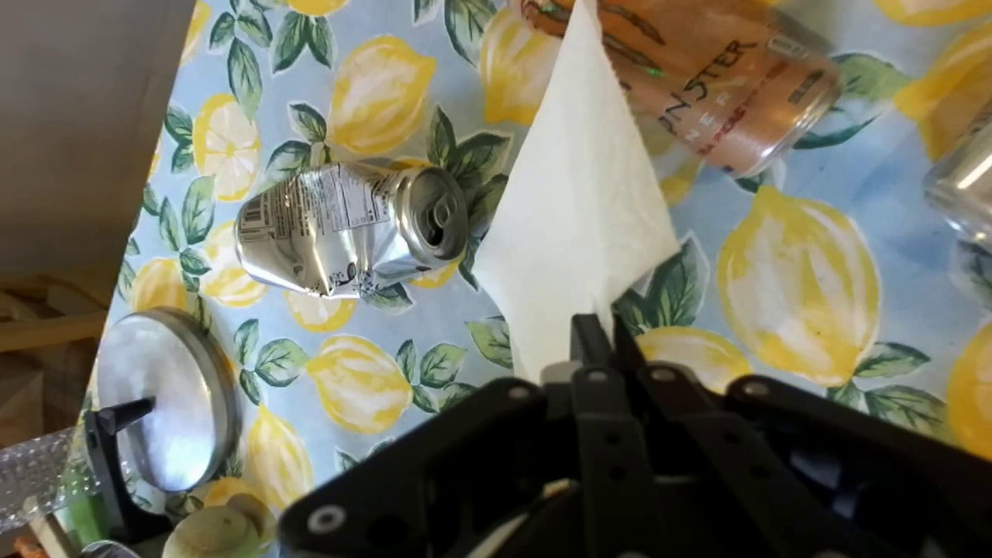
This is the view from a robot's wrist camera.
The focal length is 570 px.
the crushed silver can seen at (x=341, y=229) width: 0.08 meters
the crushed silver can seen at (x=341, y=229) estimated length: 0.15 meters
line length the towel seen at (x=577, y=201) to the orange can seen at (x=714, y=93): 0.09 meters
